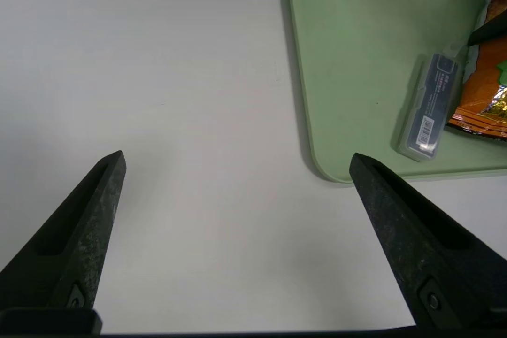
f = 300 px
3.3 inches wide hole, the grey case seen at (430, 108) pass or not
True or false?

True.

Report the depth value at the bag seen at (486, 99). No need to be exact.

12 inches.

